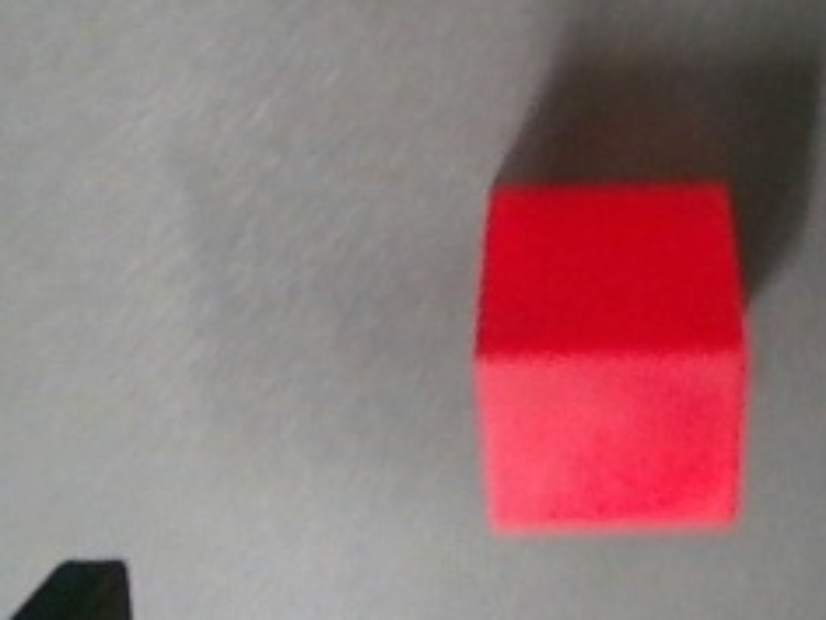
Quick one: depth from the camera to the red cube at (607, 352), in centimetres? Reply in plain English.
Seen from the camera, the red cube at (607, 352) lies at a depth of 16.6 centimetres.
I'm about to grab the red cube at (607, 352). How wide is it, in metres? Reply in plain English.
Width-wise, the red cube at (607, 352) comes in at 0.033 metres.
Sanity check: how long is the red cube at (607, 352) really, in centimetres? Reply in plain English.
The true length of the red cube at (607, 352), not its pixel size, is 4.7 centimetres.
